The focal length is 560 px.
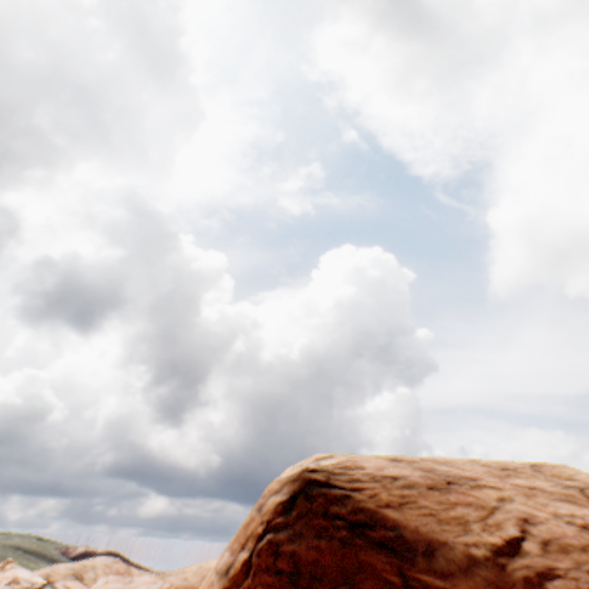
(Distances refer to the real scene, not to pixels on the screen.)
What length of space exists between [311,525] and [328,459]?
2.16 m

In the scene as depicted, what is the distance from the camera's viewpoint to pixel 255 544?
36.4ft

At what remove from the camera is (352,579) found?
32.5 ft

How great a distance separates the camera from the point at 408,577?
9.83m

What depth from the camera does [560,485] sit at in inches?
562

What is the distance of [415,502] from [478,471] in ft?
13.4

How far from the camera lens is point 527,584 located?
9.78 m

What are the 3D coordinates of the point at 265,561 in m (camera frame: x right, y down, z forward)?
(-0.47, 4.64, 10.65)

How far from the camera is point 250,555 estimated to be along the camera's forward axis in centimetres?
1104

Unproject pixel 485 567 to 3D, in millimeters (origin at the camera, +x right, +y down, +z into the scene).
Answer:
(3201, 4481, 10004)

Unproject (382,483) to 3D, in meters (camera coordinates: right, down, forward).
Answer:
(1.79, 3.73, 11.79)

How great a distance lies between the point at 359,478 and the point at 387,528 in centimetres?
137

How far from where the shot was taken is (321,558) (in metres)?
10.3

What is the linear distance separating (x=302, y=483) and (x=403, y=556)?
2.23 meters

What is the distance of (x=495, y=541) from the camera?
10.7m

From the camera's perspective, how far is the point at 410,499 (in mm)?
11447
